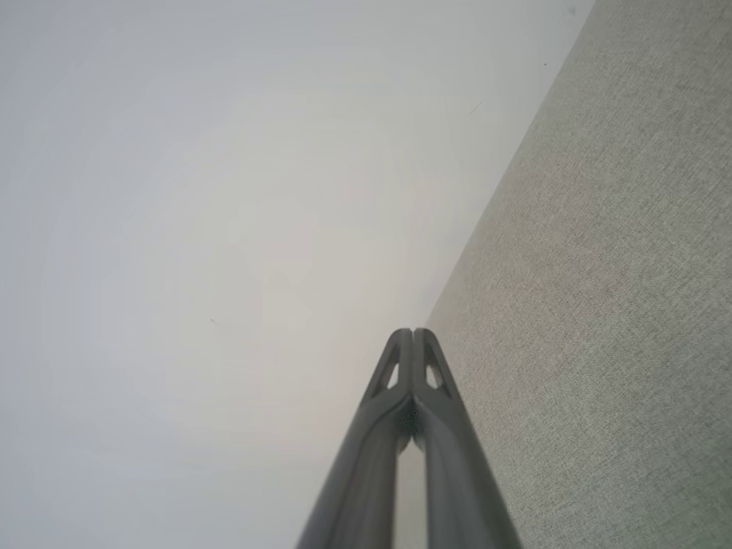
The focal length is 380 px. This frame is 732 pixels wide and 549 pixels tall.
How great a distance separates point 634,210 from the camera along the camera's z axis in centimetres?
17.9

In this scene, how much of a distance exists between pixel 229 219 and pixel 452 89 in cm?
35.2

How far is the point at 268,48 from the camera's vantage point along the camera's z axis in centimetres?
45.1

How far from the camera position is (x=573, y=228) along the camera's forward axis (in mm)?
224

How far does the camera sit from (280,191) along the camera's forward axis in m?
0.517

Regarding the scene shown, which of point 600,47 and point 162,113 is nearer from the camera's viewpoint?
point 600,47

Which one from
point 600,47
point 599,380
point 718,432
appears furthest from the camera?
point 600,47

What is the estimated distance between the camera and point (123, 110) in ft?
1.542

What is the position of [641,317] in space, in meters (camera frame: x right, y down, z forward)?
(0.128, 0.020, 0.159)

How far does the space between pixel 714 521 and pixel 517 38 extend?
20.46 inches

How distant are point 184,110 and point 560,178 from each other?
0.442 metres

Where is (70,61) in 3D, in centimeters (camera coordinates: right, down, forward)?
(-33.0, -23.8, 43.5)

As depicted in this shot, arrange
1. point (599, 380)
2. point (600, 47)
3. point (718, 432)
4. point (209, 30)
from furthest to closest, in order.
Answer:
1. point (209, 30)
2. point (600, 47)
3. point (599, 380)
4. point (718, 432)

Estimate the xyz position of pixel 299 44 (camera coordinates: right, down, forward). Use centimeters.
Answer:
(-8.0, -27.6, 45.4)

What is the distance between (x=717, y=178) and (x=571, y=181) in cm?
10.7

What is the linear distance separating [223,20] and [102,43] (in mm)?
135

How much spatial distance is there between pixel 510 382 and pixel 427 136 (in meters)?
0.362

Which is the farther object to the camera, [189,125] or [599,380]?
[189,125]

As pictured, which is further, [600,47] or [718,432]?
[600,47]

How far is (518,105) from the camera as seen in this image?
492 mm

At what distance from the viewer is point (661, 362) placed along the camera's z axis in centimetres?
14.4

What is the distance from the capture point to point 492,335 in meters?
0.292

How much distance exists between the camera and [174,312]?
61.4cm
